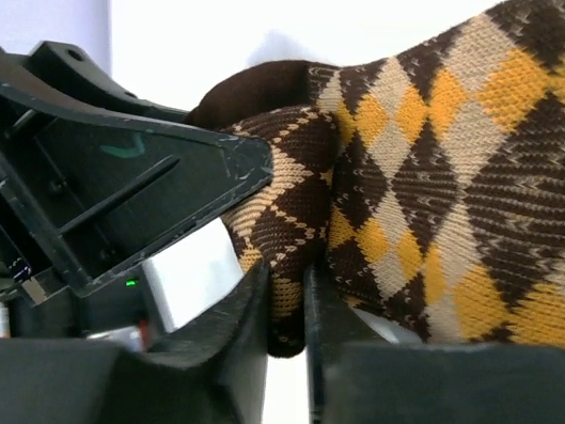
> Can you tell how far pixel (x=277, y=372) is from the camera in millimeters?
214
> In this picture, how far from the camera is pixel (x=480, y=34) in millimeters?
85
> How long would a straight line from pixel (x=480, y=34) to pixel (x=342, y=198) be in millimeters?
66
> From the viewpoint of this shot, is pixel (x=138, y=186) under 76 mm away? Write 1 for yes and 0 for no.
0
